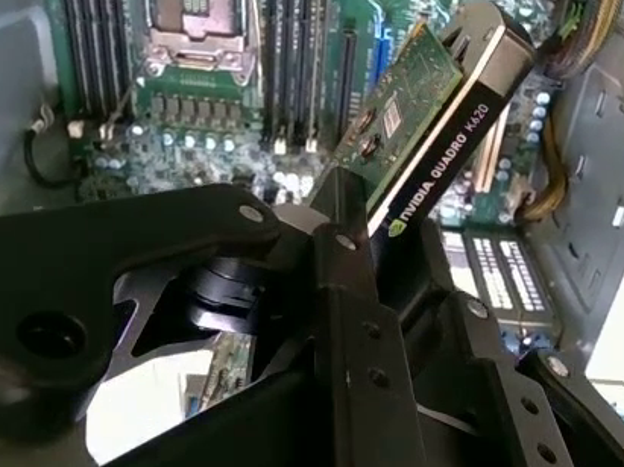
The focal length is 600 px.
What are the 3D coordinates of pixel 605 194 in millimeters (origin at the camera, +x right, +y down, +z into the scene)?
(157, -21, 311)

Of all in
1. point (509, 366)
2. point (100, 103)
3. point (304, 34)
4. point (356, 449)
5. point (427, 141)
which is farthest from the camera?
point (100, 103)

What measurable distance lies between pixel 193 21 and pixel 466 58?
0.938ft

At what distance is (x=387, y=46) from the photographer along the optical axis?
1.218 feet

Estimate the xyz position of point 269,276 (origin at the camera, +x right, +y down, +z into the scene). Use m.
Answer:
(-0.008, 0.008, 0.110)

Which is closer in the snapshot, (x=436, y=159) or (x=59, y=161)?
(x=436, y=159)

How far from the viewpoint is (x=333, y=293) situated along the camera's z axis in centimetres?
9.7

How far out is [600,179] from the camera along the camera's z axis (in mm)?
319

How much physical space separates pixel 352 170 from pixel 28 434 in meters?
0.105

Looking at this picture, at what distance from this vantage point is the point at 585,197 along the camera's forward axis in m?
0.334

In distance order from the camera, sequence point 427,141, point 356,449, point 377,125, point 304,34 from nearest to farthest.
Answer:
1. point 356,449
2. point 427,141
3. point 377,125
4. point 304,34

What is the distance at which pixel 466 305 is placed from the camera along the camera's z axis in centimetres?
11.9

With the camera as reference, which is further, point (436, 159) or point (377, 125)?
point (377, 125)

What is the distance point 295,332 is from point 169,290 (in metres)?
0.022

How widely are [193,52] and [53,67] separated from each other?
9.4cm

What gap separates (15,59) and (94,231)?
12.68 inches

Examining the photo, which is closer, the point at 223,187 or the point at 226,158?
the point at 223,187

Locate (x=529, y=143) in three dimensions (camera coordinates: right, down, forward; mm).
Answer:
(147, -61, 398)

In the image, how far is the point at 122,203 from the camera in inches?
3.72

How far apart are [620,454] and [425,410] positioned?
1.32 inches

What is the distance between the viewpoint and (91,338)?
71mm

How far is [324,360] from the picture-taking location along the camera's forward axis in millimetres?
84

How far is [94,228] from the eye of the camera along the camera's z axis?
0.088m
